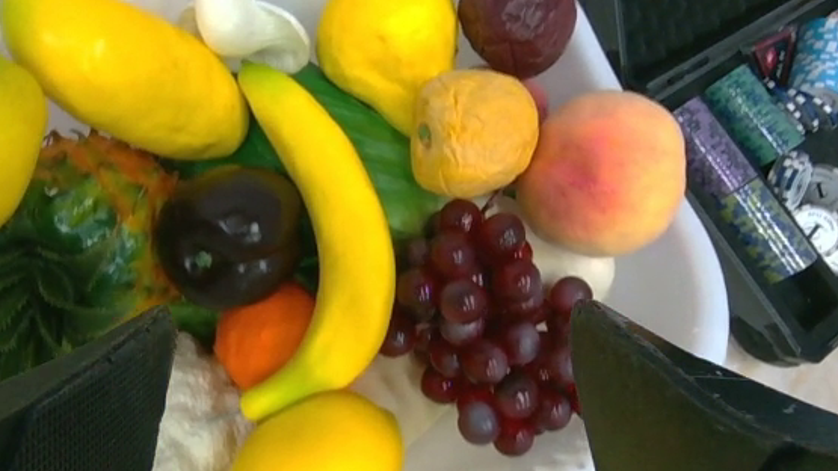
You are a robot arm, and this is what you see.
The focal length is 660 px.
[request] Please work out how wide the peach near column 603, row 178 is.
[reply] 2.7 in
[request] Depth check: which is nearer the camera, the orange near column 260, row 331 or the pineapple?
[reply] The pineapple
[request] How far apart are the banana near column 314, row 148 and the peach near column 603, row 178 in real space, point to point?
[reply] 4.9 in
